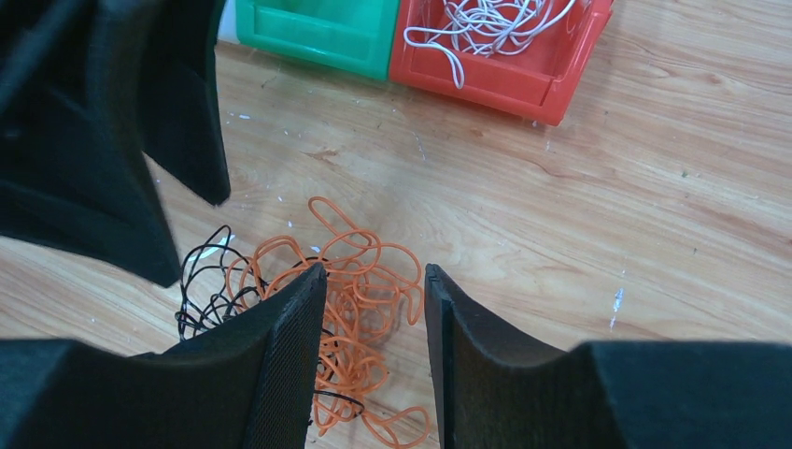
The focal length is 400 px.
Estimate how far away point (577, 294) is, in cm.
24.5
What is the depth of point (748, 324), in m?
0.233
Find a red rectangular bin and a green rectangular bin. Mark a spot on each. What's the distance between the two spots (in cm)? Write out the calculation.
Red rectangular bin: at (523, 83), depth ≈ 25.5 cm
Green rectangular bin: at (333, 33), depth ≈ 27.8 cm
Difference in the image plane ≈ 13.1 cm
Depth difference = 27.8 - 25.5 = 2.3 cm
Distance = √(difference in the image plane² + depth difference²) = √(13.1² + 2.3²) = 13.3 cm
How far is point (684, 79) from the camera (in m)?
0.297
